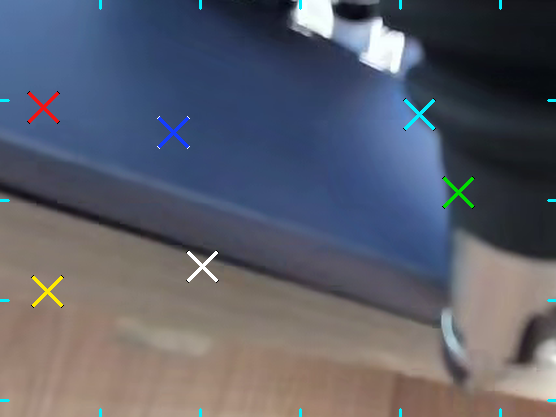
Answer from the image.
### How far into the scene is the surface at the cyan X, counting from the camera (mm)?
Close to 57 millimetres.

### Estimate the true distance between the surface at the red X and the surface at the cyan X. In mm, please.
They're about 69 millimetres apart.

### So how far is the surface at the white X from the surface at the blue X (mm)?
34 millimetres or so.

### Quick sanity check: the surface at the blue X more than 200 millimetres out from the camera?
No.

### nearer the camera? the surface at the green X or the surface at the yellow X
The closer one is the surface at the green X.

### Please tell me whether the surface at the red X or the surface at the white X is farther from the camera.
The surface at the white X is further.

